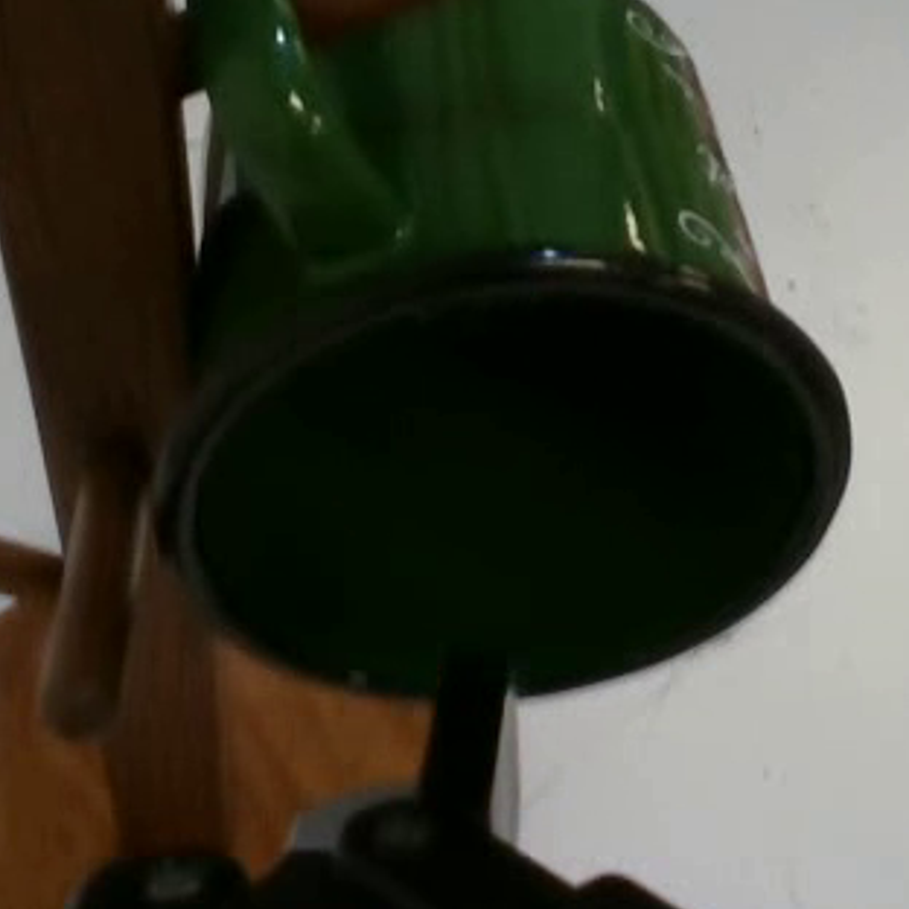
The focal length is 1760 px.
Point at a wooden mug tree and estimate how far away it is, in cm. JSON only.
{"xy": [88, 726], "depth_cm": 19.6}
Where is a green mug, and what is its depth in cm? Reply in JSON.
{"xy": [508, 418], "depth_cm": 26.9}
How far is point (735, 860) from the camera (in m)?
0.436
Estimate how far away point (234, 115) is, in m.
0.193
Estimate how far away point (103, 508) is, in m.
0.231
